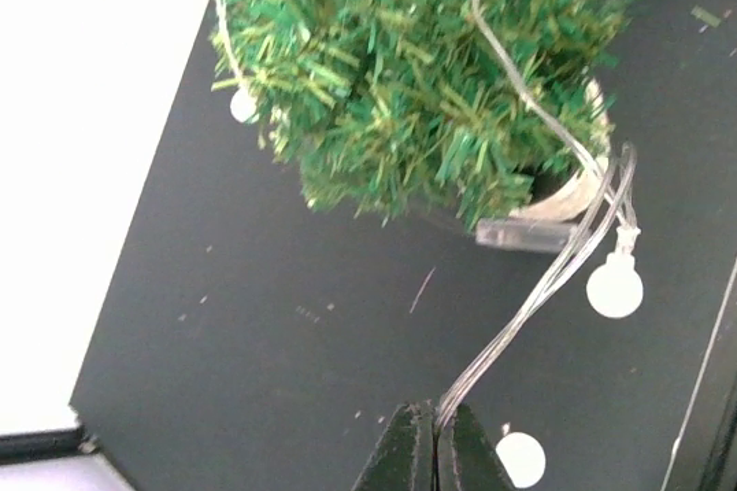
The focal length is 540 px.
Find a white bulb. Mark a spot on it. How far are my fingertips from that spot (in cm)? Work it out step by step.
Where the fingertips would meet: pixel (440, 430), depth ≈ 9.6 cm
White bulb: pixel (615, 288), depth ≈ 37.1 cm
Ahead = object depth - fingertip depth = 37.1 - 9.6 = 27.5 cm
Right of the fingertips ≈ 12.3 cm
Down from the fingertips ≈ -0.2 cm
Distance = √(ahead² + right² + down²) = √(27.5² + 12.3² + (-0.2)²) = 30.1 cm
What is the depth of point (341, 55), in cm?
18.8
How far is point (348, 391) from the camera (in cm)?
47.4
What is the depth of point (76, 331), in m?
0.701
